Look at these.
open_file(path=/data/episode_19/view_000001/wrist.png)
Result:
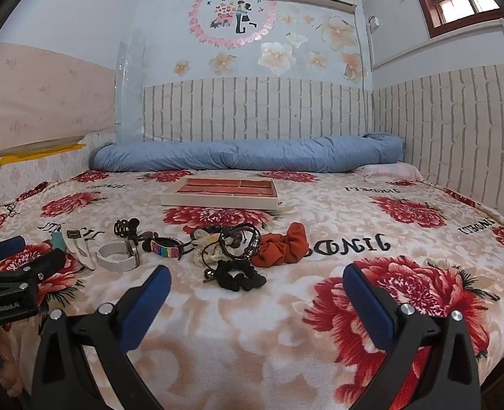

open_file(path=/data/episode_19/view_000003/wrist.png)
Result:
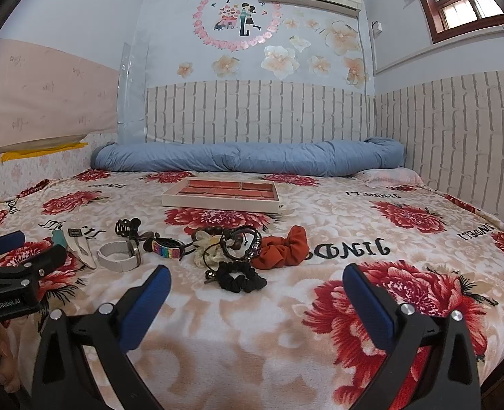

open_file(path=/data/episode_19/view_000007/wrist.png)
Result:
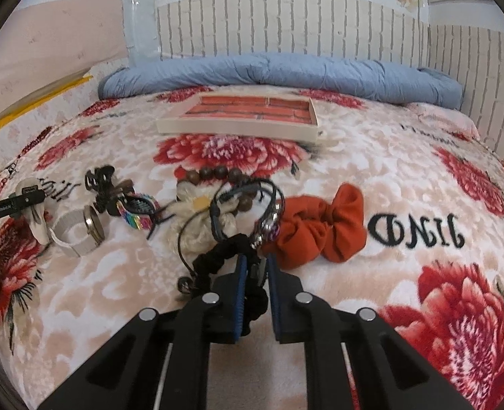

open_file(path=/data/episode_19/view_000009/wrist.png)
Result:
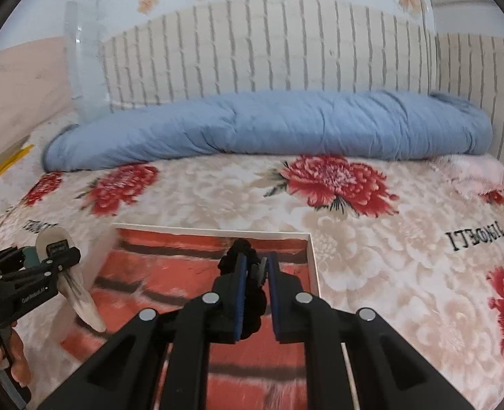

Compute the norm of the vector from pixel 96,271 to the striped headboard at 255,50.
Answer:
37.8 in
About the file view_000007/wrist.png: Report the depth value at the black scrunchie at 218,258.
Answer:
5.2 in
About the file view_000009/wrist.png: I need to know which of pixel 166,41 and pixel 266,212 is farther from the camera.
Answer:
Pixel 166,41
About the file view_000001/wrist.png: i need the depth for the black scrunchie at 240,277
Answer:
9.4 in
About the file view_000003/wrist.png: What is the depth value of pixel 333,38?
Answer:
46.2 in
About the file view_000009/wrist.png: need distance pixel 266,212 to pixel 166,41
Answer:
38.1 in
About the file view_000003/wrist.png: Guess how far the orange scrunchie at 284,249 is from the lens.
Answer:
12.2 in
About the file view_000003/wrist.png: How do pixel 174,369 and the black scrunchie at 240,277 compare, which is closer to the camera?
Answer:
Pixel 174,369
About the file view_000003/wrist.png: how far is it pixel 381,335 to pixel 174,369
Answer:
6.4 in
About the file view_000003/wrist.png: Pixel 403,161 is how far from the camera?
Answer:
41.0 in
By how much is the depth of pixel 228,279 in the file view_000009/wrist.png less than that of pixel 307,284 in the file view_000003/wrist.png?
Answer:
6.7 in
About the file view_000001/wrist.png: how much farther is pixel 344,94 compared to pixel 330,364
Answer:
47.0 in
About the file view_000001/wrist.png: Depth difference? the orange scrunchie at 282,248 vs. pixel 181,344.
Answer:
6.0 in
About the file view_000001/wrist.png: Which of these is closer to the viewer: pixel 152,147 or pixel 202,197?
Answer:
Pixel 202,197
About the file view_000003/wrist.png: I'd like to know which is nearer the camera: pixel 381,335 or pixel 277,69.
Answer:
Pixel 381,335
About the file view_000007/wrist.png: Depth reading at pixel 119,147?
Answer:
14.4 in
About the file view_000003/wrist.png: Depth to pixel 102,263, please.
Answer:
10.1 in
